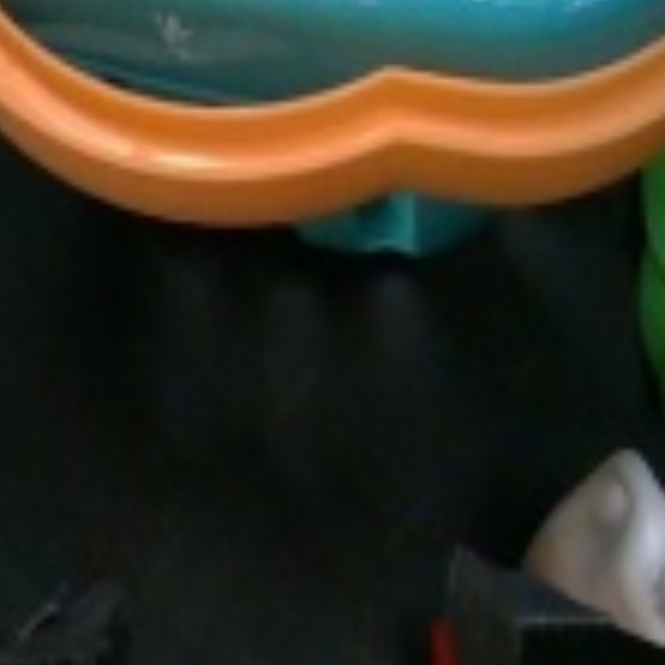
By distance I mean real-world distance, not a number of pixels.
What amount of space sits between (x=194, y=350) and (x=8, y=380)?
5.7cm

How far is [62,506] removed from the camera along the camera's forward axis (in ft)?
0.859

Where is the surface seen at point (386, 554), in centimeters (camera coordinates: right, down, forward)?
(1.4, 4.5, 25.5)

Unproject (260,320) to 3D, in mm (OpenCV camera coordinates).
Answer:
(-22, -2, 279)

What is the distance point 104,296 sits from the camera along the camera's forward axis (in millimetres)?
284

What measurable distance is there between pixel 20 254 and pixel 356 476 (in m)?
0.117

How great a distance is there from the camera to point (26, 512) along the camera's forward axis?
0.859 feet

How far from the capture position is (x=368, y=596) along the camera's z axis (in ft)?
0.823

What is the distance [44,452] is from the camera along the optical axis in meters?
0.268

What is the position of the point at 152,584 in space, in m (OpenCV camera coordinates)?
(-0.050, 0.052, 0.254)

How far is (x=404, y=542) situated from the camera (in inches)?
10.06

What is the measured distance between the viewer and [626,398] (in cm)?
26.7

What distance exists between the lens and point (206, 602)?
0.826 feet

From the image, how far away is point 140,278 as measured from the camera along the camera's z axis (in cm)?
28.5
